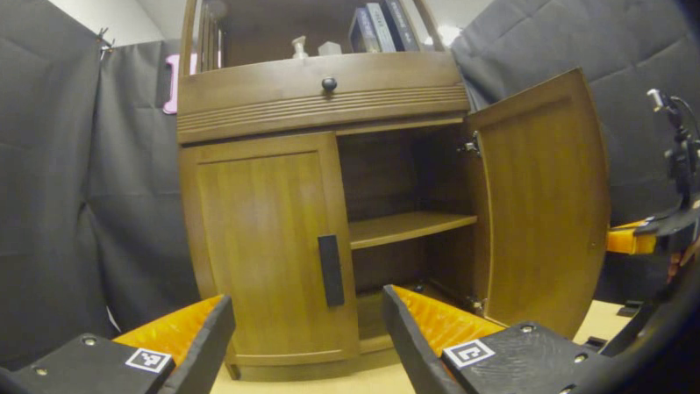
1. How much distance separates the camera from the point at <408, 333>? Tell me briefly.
Its depth is about 0.101 meters.
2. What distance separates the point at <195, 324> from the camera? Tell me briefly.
0.098 meters, roughly.
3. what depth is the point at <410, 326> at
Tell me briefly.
Its depth is about 0.103 meters.
